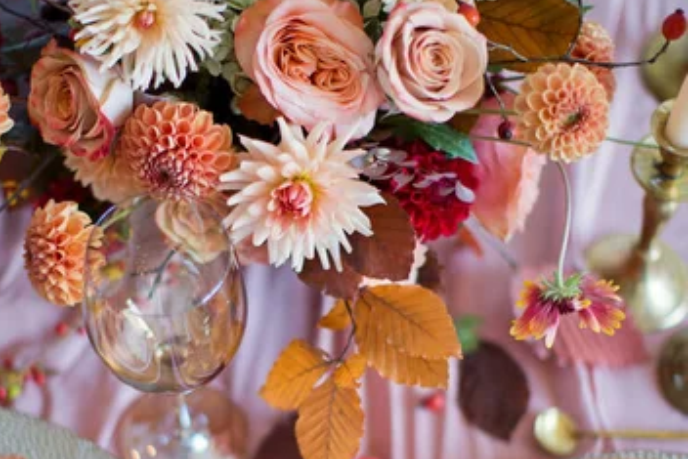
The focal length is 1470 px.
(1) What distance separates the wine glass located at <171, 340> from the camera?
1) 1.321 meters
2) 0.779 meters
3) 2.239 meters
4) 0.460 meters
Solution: 2
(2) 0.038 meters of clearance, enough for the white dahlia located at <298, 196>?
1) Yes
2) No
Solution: 2
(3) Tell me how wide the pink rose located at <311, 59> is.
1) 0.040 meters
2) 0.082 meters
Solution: 2
